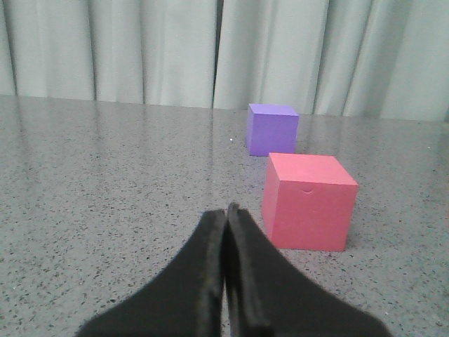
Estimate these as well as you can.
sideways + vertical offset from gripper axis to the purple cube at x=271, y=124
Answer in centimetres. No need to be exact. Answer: right by 7, then down by 5
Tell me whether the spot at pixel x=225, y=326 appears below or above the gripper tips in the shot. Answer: below
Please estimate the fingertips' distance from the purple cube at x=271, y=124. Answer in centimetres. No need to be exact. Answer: 35
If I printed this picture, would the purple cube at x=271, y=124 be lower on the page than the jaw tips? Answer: no
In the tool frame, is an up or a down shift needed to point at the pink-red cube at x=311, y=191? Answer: down
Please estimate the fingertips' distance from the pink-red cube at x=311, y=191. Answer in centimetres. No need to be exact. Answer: 16
